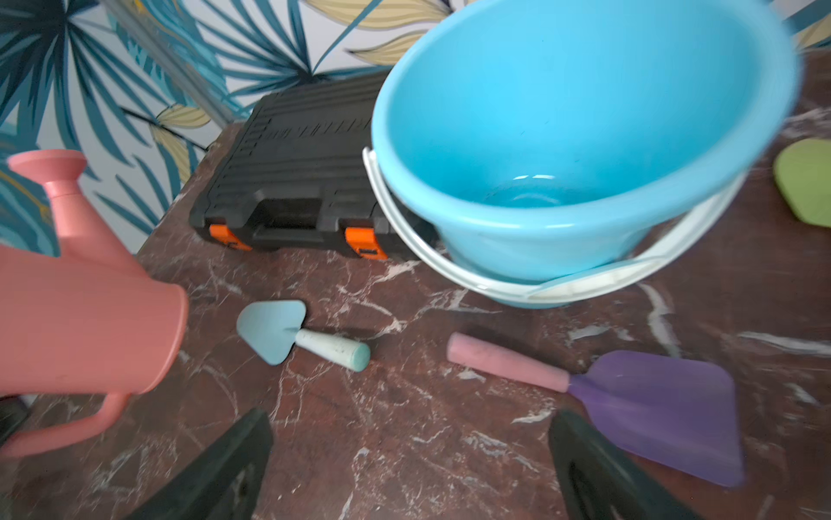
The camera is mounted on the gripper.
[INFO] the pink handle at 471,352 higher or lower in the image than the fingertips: higher
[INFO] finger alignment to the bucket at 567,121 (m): right by 0.155 and up by 0.070
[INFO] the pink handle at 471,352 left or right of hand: right
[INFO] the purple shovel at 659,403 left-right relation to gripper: right
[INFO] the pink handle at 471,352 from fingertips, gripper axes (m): right by 0.055, down by 0.101 and forward by 0.136
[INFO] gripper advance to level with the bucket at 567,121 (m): 0.253
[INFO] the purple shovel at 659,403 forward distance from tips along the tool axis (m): 0.091
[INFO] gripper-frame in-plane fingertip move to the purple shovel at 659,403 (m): right by 0.191 and down by 0.106
